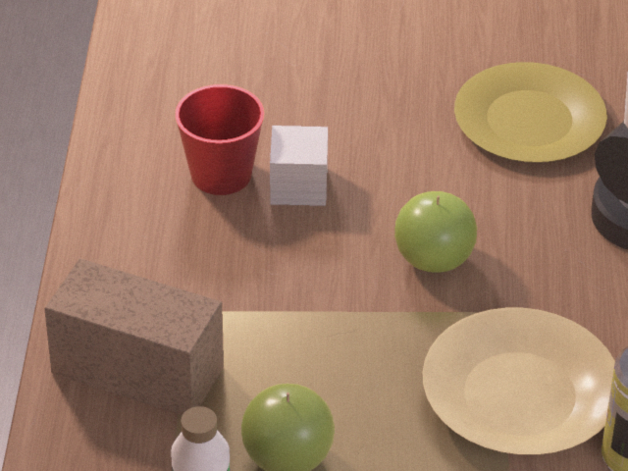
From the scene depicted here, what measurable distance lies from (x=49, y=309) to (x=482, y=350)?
16.14 inches

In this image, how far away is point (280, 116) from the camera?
2347mm

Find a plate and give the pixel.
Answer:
[519,381]

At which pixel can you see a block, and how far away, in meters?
[298,165], 2.211 meters

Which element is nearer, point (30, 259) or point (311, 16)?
point (311, 16)

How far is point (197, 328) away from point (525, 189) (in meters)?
0.439

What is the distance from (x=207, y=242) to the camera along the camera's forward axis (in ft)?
7.243

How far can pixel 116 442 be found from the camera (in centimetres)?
202.0

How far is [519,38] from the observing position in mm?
2445

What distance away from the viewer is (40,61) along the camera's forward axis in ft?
11.867

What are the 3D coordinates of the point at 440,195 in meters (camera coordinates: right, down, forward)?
(0.123, -0.039, 2.154)

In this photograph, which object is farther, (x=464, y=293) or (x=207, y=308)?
(x=464, y=293)

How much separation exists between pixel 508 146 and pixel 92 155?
1.419 ft

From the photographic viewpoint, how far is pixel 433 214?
213.5 cm

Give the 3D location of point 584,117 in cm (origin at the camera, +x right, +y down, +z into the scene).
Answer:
(28.5, -12.5, 233.6)

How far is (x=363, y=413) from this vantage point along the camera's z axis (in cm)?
204.6

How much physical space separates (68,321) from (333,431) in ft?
0.864

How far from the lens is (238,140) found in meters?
2.195
